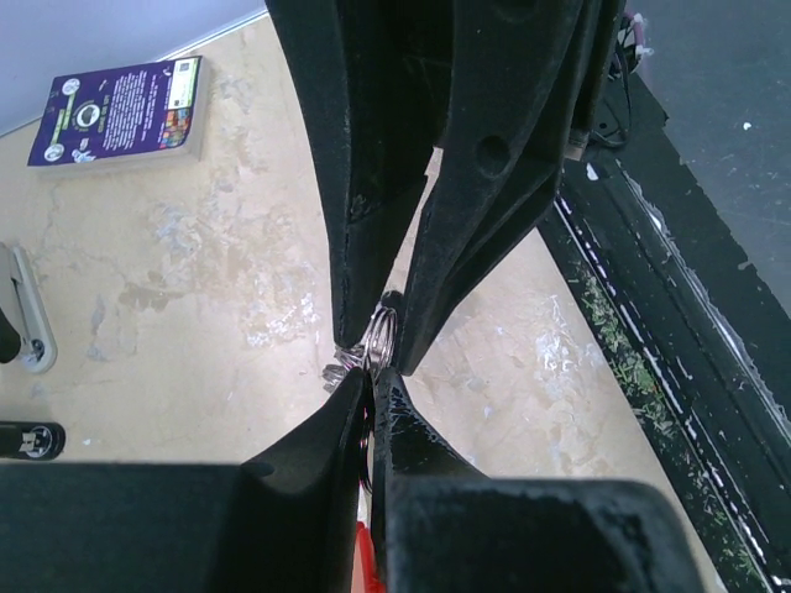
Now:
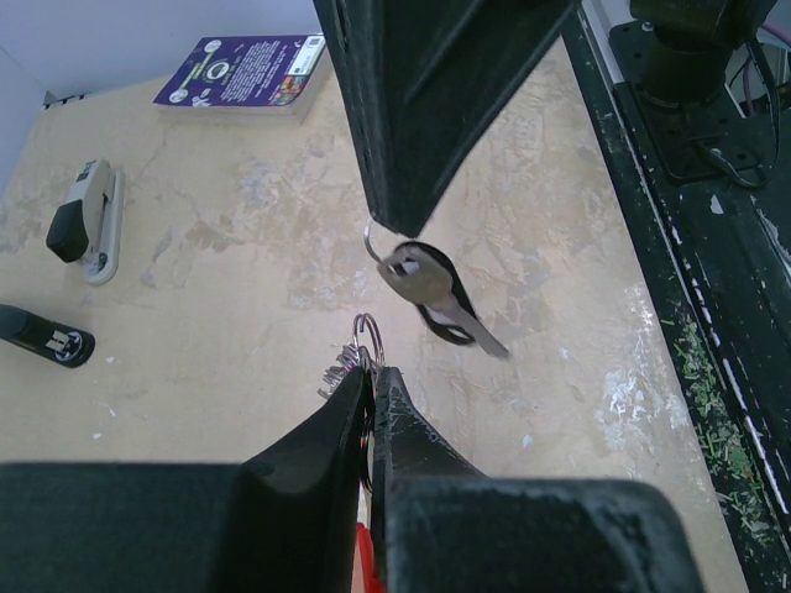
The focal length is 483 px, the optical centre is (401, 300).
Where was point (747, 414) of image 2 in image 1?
[644, 345]
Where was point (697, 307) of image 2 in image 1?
[593, 264]
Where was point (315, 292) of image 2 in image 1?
[269, 327]
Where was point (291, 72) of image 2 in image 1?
[171, 106]
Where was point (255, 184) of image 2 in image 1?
[172, 232]
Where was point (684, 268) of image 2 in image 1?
[577, 234]
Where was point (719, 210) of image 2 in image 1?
[595, 176]
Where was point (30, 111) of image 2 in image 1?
out of view
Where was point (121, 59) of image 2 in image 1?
out of view
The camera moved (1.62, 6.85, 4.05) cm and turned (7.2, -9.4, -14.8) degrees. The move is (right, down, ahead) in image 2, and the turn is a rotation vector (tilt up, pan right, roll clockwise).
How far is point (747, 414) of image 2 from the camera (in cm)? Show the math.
Match in image 1: (644, 345)
Lens distortion: small
With the camera's turn undone = (644, 345) rotated by (-7.2, 9.4, 14.8) degrees = (730, 495)
Parallax in y = 495 - 414 = 81 px
Pixels from centre = 495 - 300 = 195 px
Depth = (focal length × move down - pixels from centre × move ahead) / parallax = (483 × 6.85 - 195 × 4.05) / 81 = (3308.55 - 789.75) / 81 = 2518.8 / 81 = 31.1 cm
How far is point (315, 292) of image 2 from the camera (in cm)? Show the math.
Match in image 1: (269, 327)
Lens distortion: small
With the camera's turn undone = (269, 327) rotated by (-7.2, 9.4, 14.8) degrees = (339, 362)
Parallax in y = 362 - 292 = 70 px
Pixels from centre = 362 - 300 = 62 px
Depth = (focal length × move down - pixels from centre × move ahead) / parallax = (483 × 6.85 - 62 × 4.05) / 70 = (3308.55 - 251.1) / 70 = 3057.45 / 70 = 43.7 cm
